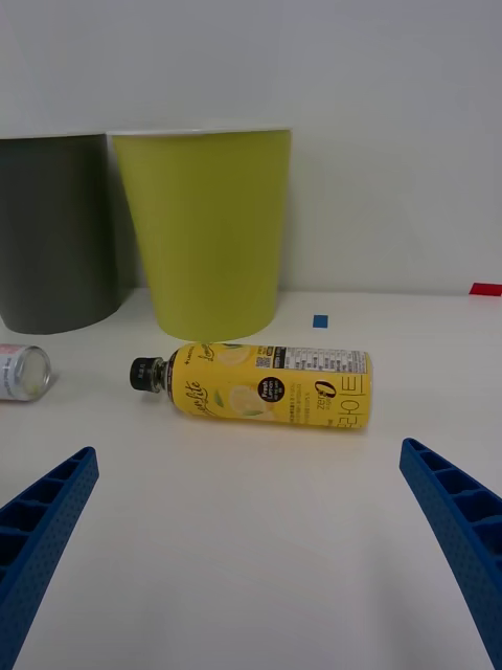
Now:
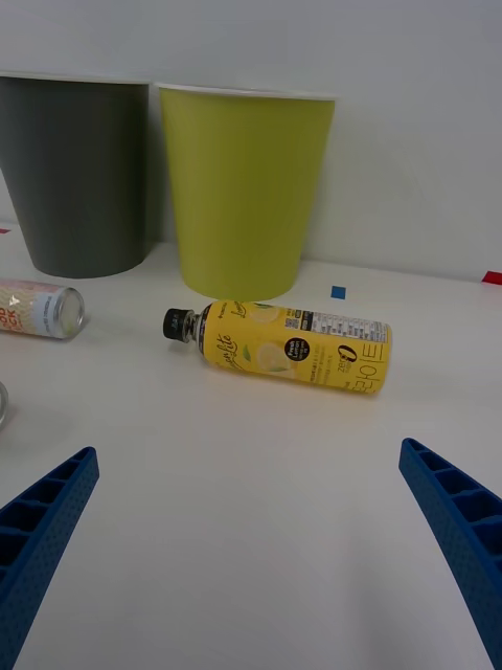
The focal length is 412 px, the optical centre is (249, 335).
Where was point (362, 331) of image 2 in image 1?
[339, 363]
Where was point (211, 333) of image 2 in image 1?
[179, 381]
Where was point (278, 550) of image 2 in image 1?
[259, 629]
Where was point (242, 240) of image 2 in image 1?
[211, 278]
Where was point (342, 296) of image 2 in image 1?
[324, 325]
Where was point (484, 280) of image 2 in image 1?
[471, 292]
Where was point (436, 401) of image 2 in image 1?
[430, 430]
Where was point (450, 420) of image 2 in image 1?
[447, 450]
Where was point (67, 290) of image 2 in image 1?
[29, 349]
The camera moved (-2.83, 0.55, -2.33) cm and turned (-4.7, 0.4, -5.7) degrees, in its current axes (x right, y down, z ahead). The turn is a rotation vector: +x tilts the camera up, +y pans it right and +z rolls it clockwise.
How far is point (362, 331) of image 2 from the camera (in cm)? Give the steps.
In image 1: (339, 363)
Lens distortion: small
Without the rotation = (339, 363) rotated by (4.7, -0.4, 5.7) degrees = (334, 338)
Shift in x = 334 - 362 = -28 px
Pixels from centre = 334 - 249 = 85 px
Depth = (focal length * move right - pixels from centre * move ahead) / shift = (412 * (-2.83) - 85 * (-2.33)) / (-28) = (-1165.96 - (-198.05)) / (-28) = -967.91 / (-28) = 34.6 cm
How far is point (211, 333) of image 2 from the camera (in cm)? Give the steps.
In image 1: (179, 381)
Lens distortion: small
Without the rotation = (179, 381) rotated by (4.7, -0.4, 5.7) degrees = (174, 340)
Shift in x = 174 - 211 = -37 px
Pixels from centre = 174 - 249 = -75 px
Depth = (focal length * move right - pixels from centre * move ahead) / shift = (412 * (-2.83) - (-75) * (-2.33)) / (-37) = (-1165.96 - 174.75) / (-37) = -1340.71 / (-37) = 36.2 cm
